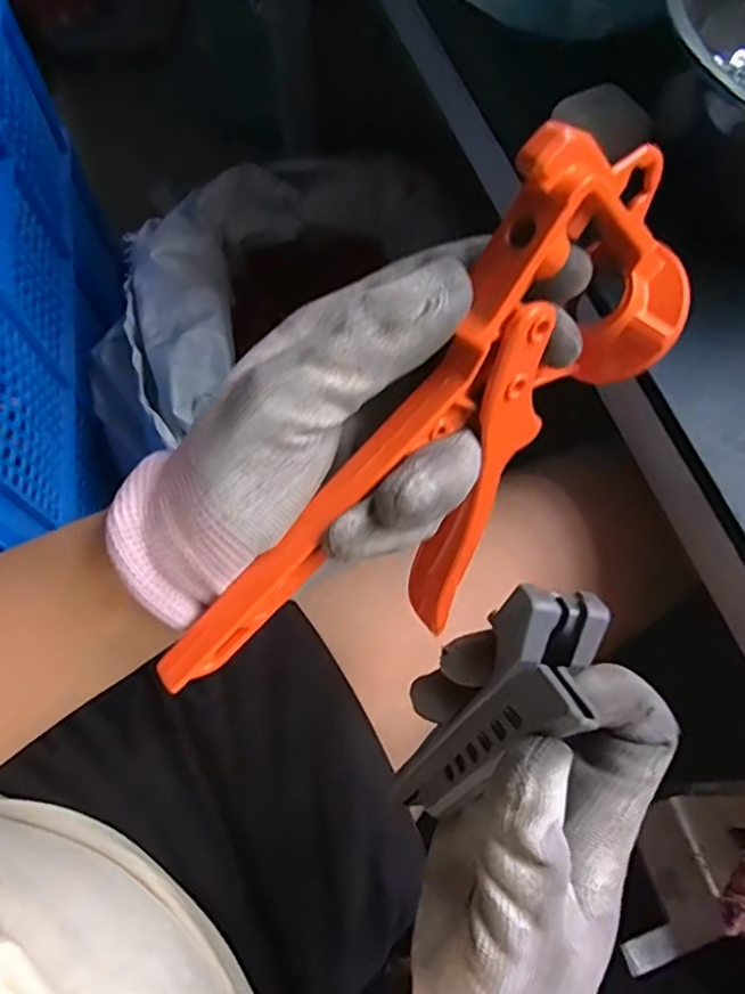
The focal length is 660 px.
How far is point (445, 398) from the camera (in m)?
0.190
